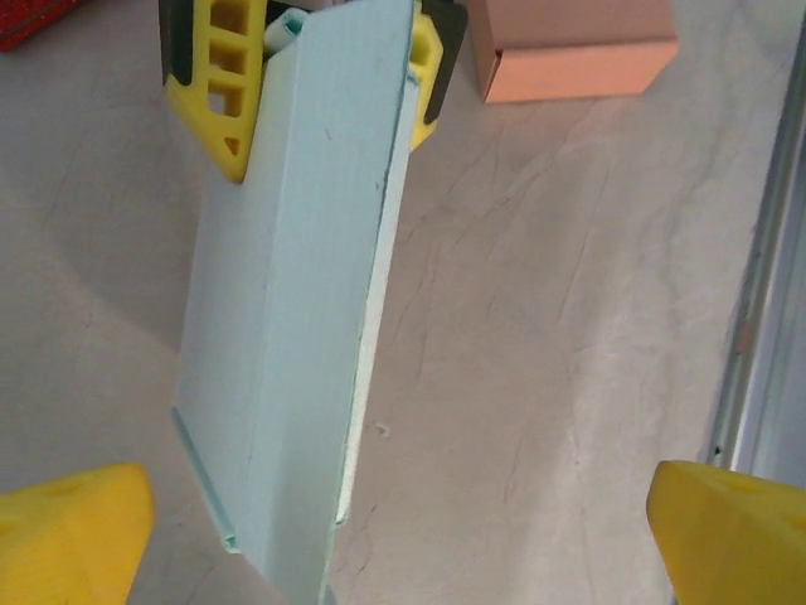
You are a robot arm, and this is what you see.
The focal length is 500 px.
Input: In the picture from the camera on the wrist, what's the up/down difference between the box at column 542, row 49 and the gripper's direction line?
Output: Up 7.9cm.
Input: In the left-right direction, how far is the box at column 542, row 49 from the fingers?
Output: Right 7.8cm.
